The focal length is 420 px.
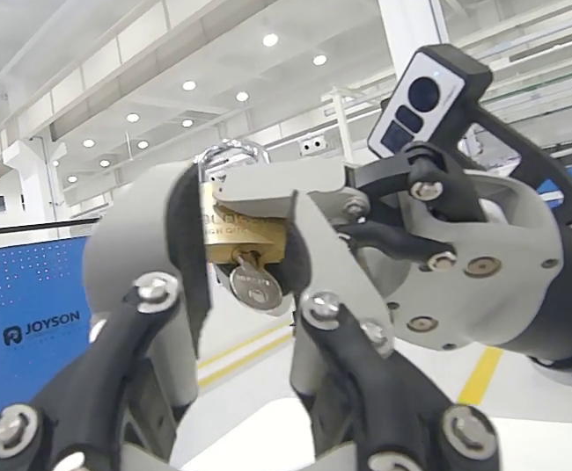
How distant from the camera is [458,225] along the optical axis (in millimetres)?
139

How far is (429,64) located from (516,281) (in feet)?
0.391

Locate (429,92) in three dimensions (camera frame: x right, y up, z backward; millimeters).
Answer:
(72, 72, -214)

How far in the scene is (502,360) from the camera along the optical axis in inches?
91.43

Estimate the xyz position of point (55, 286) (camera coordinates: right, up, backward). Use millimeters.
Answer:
(-1193, -266, -2106)

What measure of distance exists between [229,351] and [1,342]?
63.19 inches

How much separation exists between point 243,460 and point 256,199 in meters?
0.512

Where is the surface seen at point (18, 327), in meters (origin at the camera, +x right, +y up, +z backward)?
(-1.281, -0.447, -1.935)

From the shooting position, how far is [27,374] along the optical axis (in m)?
1.944

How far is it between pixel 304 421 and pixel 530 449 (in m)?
0.289

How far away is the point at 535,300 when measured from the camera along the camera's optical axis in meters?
0.151

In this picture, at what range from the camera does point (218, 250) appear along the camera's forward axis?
14.5 centimetres

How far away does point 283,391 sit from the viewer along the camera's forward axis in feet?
7.922

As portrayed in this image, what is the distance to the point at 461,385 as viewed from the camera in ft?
6.884

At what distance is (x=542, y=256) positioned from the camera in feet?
0.465

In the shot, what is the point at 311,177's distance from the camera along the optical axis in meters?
0.148

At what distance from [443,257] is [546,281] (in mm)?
38
